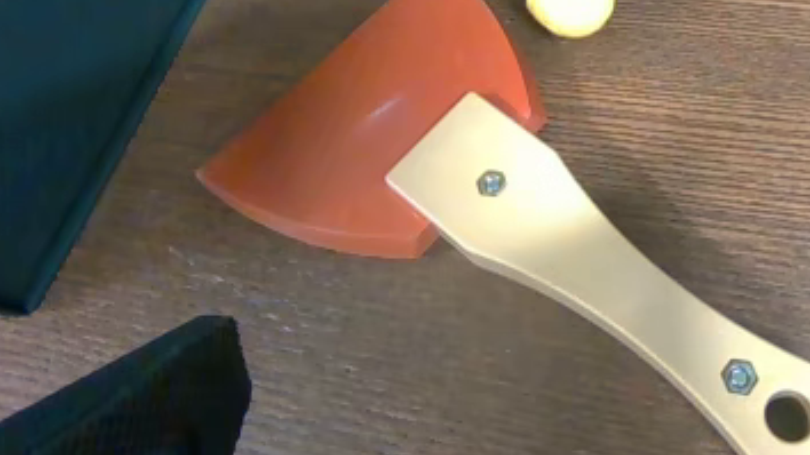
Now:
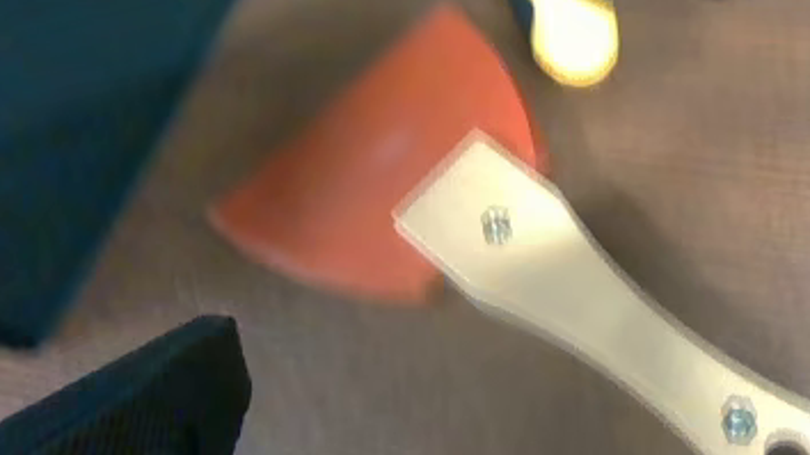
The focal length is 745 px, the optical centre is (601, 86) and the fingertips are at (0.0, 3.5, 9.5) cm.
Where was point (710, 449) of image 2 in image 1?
[709, 398]
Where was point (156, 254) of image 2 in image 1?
[147, 215]
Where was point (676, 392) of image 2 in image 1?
[674, 343]
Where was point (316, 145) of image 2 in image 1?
[308, 104]
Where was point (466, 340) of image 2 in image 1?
[462, 300]
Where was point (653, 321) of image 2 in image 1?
[651, 276]
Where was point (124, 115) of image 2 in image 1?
[115, 80]
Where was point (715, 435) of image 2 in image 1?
[714, 385]
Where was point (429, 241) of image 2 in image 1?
[422, 202]
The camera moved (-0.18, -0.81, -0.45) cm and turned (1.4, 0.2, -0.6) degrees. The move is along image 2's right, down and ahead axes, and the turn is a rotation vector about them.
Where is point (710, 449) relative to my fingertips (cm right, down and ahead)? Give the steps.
In image 1: (709, 398)
Lens distortion: small
With the camera's turn undone = (709, 398) rotated by (-1.4, -0.2, 0.6) degrees = (704, 421)
Parallax in y = 421 - 449 = -28 px
Pixels from centre = 421 - 86 = 335 px
Depth = (focal length × move down - pixels from centre × move ahead) / parallax = (745 × (-0.81) - 335 × (-0.45)) / (-28) = (-603.45 - (-150.75)) / (-28) = -452.7 / (-28) = 16.2 cm
Right of the camera = (x - centre x) × depth / focal length = (710 - 601) × 16.2 / 745 = 2.4 cm
Down from the camera = (y - centre y) × depth / focal length = (449 - 86) × 16.2 / 745 = 7.9 cm
From the fingertips = (right, down, depth) - fingertips = (2.4, 7.9, 16.2) - (0.0, 3.5, 9.5) = (2.4, 4.4, 6.7) cm
Would closing now pinch that exact spot? no
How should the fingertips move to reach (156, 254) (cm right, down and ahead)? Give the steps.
In image 1: (147, 215)
Lens distortion: small
With the camera's turn undone = (147, 215) rotated by (-1.4, -0.2, 0.6) degrees = (140, 229)
Parallax in y = 229 - 254 = -25 px
Pixels from centre = 229 - 86 = 143 px
Depth = (focal length × move down - pixels from centre × move ahead) / parallax = (745 × (-0.81) - 143 × (-0.45)) / (-25) = (-603.45 - (-64.35)) / (-25) = -539.1 / (-25) = 21.6 cm
Right of the camera ≈ -13.1 cm
Down from the camera ≈ 4.9 cm
From the fingertips = (right, down, depth) - fingertips = (-13.1, 4.9, 21.6) - (0.0, 3.5, 9.5) = (-13.1, 1.4, 12.1) cm
Would closing now pinch that exact spot? no
